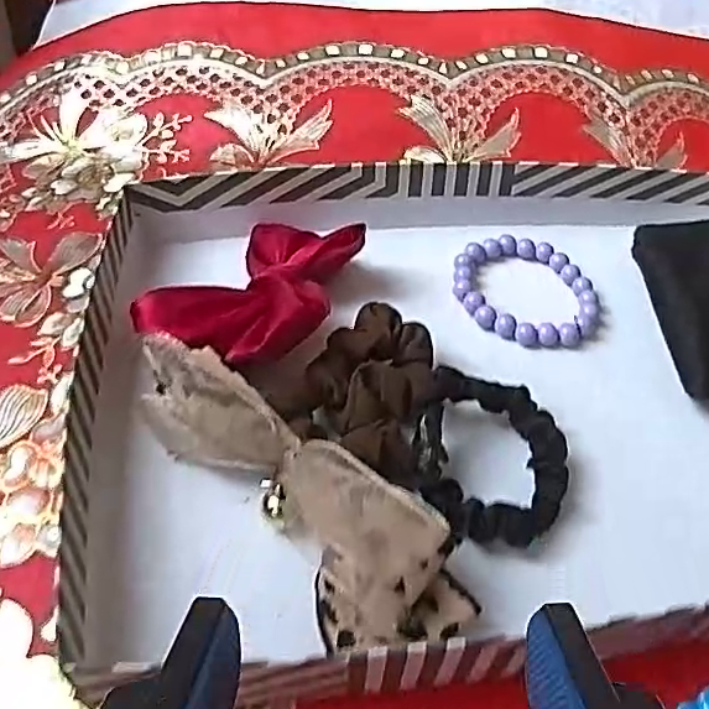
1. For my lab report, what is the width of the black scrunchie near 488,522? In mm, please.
54 mm
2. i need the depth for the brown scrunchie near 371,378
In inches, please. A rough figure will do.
11 in
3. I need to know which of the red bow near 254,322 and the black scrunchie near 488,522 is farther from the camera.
The red bow
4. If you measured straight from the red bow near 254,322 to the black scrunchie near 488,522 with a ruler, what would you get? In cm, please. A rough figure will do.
11 cm
